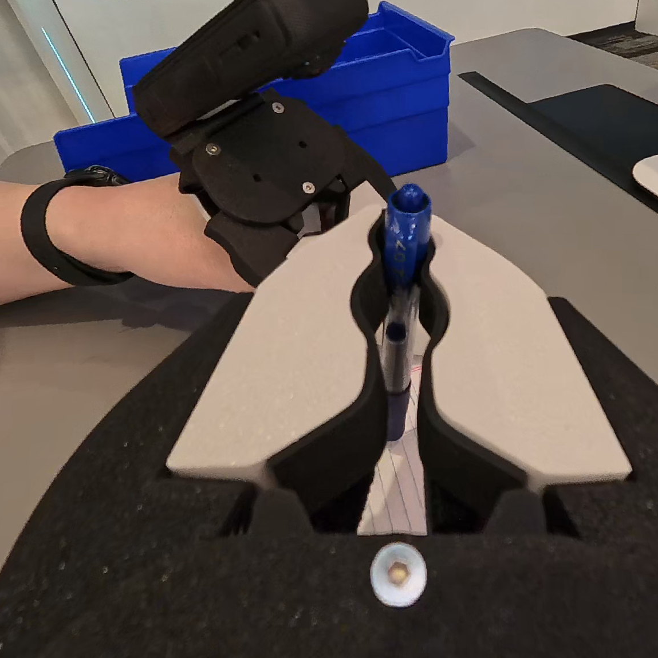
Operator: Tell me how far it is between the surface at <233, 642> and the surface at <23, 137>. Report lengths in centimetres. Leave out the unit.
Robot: 299.2
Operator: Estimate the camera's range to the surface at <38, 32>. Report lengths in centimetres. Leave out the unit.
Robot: 203.0
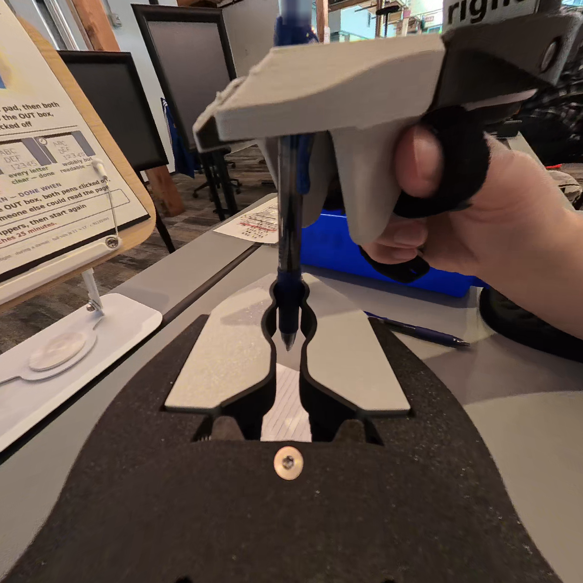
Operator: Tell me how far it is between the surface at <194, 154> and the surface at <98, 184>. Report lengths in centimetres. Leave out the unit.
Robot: 326.6
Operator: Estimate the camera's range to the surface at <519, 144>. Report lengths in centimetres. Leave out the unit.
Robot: 105.1
